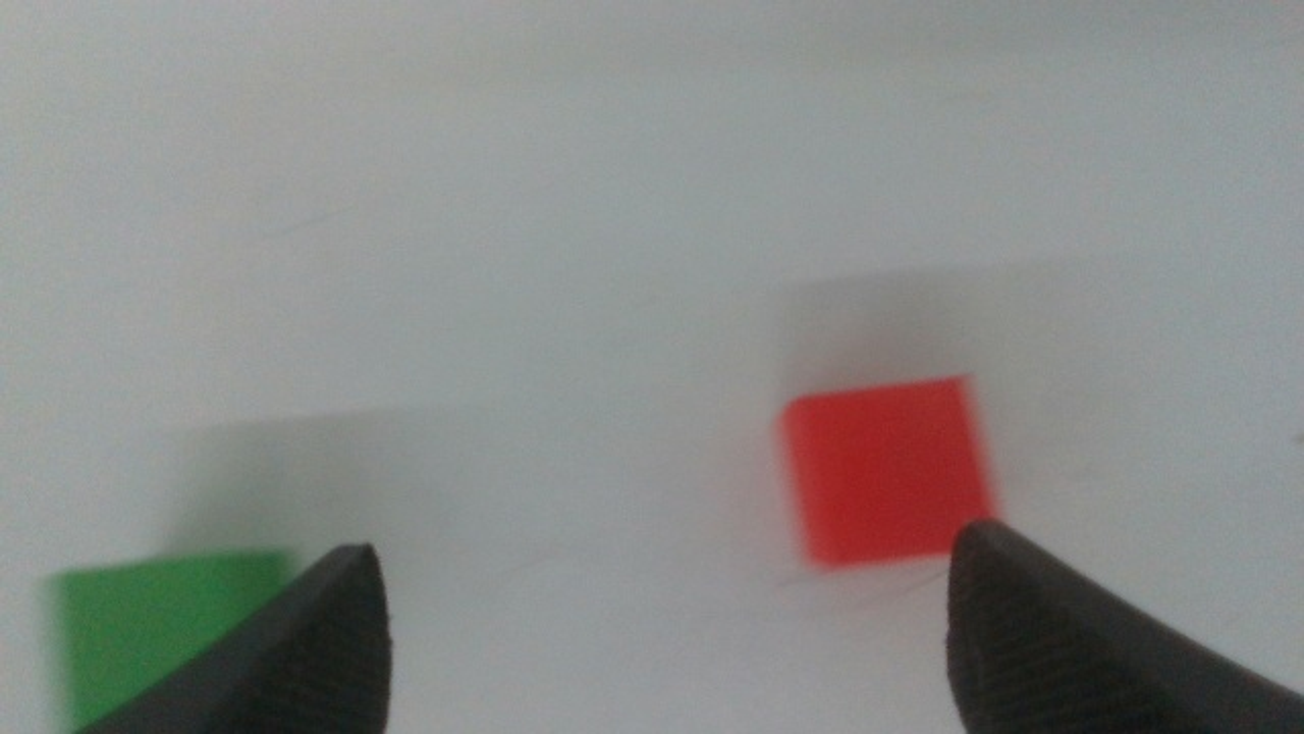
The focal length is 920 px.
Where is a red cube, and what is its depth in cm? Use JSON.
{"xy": [887, 469], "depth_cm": 24.9}
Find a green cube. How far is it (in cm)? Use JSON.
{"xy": [166, 620], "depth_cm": 25.1}
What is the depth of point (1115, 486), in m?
0.297
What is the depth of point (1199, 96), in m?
0.324
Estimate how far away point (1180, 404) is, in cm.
30.2
